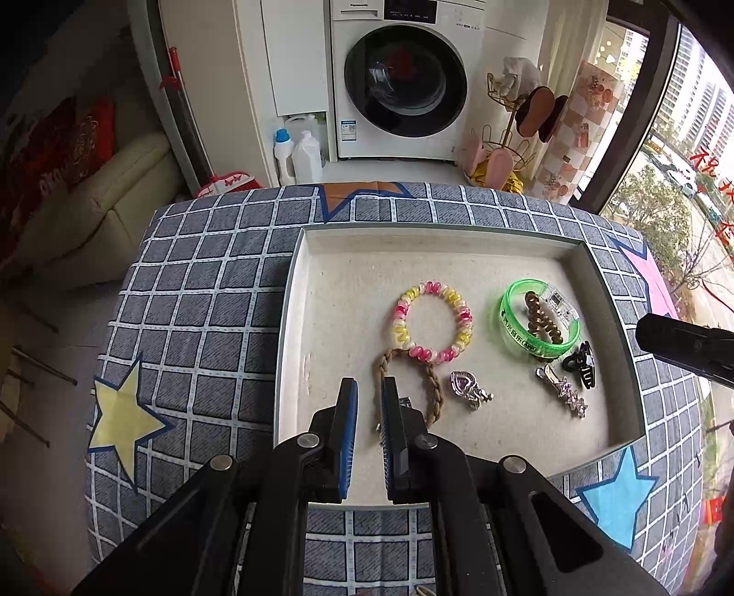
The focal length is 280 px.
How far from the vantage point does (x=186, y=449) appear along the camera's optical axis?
6.74 inches

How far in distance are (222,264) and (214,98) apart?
0.817 meters

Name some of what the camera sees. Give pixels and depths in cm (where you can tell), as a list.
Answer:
- brown coil tie (538,318)
- braided band (433,389)
- checked cloth (206,284): 24.4 cm
- shallow tray (294,293): 21.3 cm

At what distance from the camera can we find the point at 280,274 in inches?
9.80

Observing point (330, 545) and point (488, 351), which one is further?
point (488, 351)

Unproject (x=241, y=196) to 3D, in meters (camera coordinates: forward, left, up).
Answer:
(0.302, 0.157, 0.144)

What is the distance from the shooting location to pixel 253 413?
189 millimetres

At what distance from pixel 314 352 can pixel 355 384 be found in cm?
10.2

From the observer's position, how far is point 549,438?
17.4cm

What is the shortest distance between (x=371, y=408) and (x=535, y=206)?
1.039 feet

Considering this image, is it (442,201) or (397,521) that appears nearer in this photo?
(397,521)

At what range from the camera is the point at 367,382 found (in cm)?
20.0

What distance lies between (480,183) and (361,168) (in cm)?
57.0

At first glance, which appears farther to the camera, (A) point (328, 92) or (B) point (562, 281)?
(A) point (328, 92)

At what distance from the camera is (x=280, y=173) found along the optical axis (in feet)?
3.603

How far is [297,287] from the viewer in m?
0.221

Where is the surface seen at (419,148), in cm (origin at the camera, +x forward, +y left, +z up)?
(117.9, -24.0, 78.9)

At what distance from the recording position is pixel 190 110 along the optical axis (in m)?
0.597
